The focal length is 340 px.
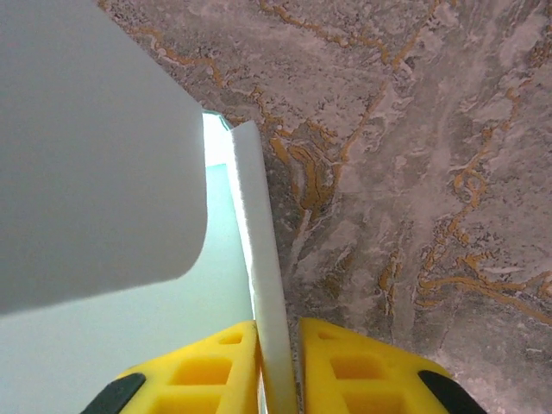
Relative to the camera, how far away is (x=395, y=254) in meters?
0.110

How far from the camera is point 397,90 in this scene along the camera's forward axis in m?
0.110

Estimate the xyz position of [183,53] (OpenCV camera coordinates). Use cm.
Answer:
(-3.4, -5.6, 12.2)

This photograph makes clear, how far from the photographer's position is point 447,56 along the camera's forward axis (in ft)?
0.351

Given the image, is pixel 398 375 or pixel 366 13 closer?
pixel 398 375

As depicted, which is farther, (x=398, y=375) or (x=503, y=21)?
(x=503, y=21)

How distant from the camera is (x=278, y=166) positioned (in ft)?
0.382

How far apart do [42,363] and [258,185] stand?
0.106 m

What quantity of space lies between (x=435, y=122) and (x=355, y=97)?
0.027 meters

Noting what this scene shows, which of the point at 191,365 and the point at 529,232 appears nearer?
the point at 191,365

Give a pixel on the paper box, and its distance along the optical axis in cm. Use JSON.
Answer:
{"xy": [259, 250], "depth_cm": 7.9}

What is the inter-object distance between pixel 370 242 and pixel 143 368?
76mm

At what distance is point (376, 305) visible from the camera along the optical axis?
0.365ft

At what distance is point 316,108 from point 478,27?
56 mm

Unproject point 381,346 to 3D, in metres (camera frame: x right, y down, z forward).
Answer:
(0.023, 0.030, 0.073)

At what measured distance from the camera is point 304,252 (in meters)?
0.115

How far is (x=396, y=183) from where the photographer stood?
110 millimetres

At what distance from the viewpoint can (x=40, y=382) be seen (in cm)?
11.9
